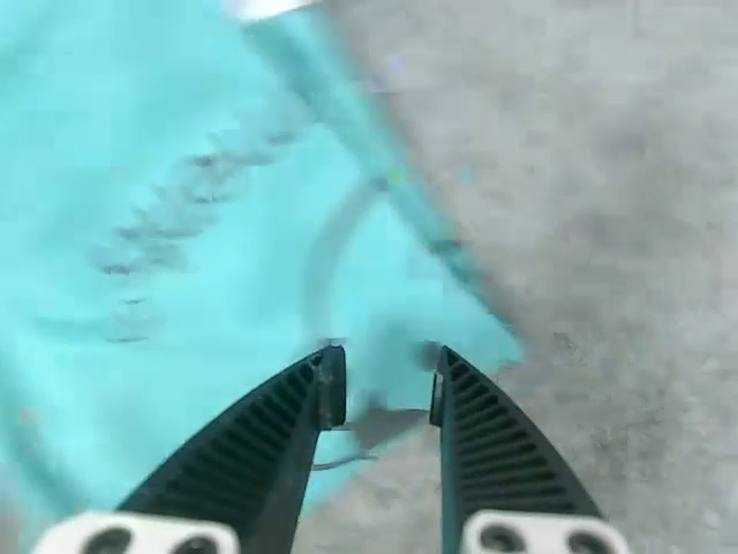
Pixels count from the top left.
<question>What's the distance from my viewpoint to the teal shirt seen at (173, 231)? I need it in mm. Format: JSON</question>
<answer>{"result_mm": 162}</answer>
<question>Compute the depth of the table seen at (600, 208) in camera coordinates. I need it in mm. Format: JSON</question>
<answer>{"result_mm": 183}</answer>
<question>Guess how far point (175, 161) is from the lens. I need it in mm. Format: JSON</question>
<answer>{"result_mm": 158}</answer>
<question>Which of point (678, 509) and point (422, 247) is the camera farther from? Format: JSON</question>
<answer>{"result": "point (678, 509)"}</answer>
